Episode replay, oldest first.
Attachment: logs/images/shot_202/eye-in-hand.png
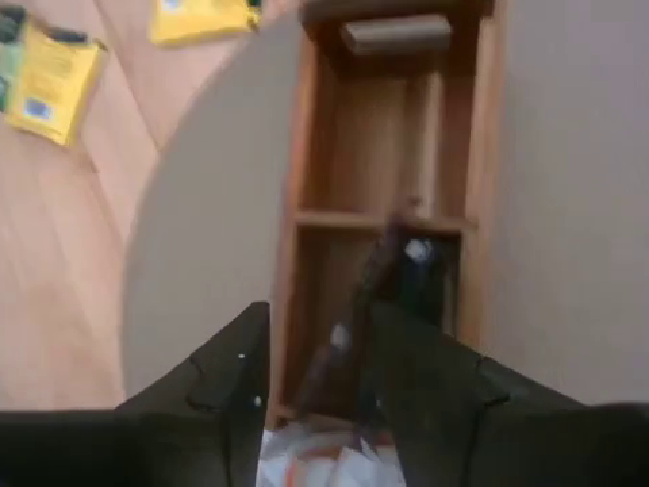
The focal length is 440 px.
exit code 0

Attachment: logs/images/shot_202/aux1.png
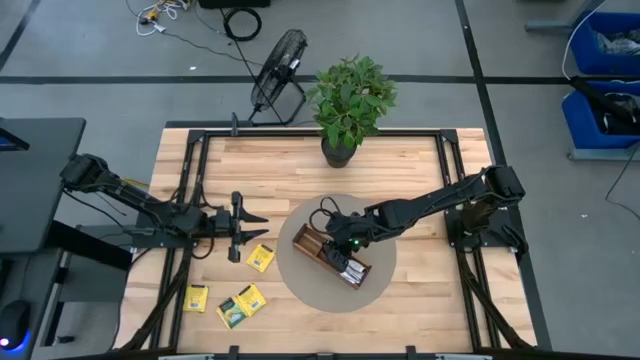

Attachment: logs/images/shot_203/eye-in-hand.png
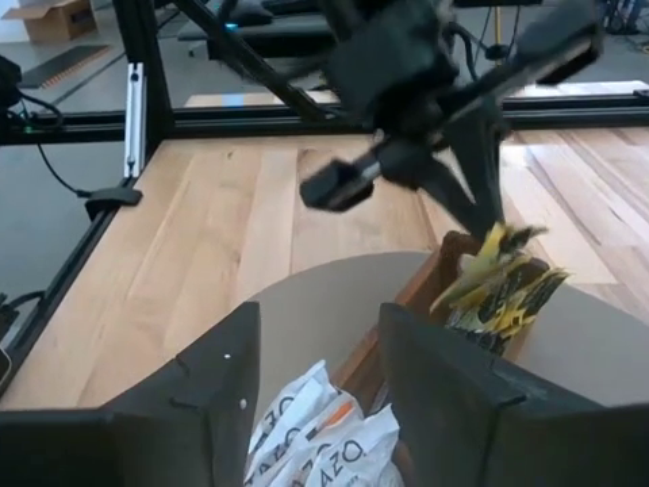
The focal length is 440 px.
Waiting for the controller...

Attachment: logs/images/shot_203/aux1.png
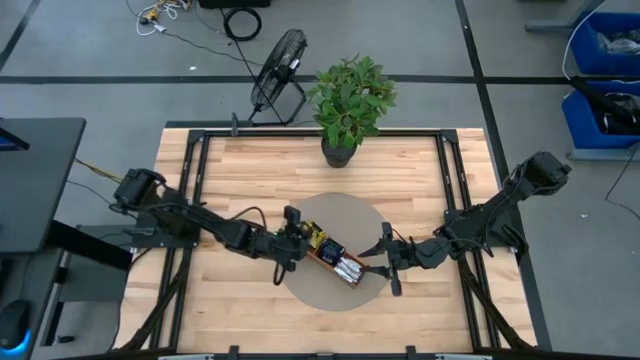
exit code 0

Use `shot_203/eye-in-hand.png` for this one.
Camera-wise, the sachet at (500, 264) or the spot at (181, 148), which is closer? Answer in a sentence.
Between the sachet at (500, 264) and the spot at (181, 148), the one closer to the camera is the sachet at (500, 264).

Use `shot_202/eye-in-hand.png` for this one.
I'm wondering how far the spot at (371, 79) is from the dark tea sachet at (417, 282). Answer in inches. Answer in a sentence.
Taking depth into account, the dark tea sachet at (417, 282) and the spot at (371, 79) are 4.2in apart.

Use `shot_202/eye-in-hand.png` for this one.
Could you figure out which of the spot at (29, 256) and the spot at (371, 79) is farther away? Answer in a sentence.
Comparing how far the spot at (29, 256) and the spot at (371, 79) are from the camera, the farther is the spot at (29, 256).

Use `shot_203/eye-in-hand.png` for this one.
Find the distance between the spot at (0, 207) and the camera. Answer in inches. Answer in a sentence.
The spot at (0, 207) is at a depth of 79.2in.

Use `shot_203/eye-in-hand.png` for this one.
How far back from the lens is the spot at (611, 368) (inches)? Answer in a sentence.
From the lens, the spot at (611, 368) is about 12.3in away.

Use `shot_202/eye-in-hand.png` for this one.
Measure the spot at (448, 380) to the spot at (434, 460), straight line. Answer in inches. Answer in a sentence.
A straight line from the spot at (448, 380) to the spot at (434, 460) would be 0.6in long.

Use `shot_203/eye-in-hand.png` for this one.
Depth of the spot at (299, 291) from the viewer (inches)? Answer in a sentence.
The camera depth at the spot at (299, 291) is 14.5in.

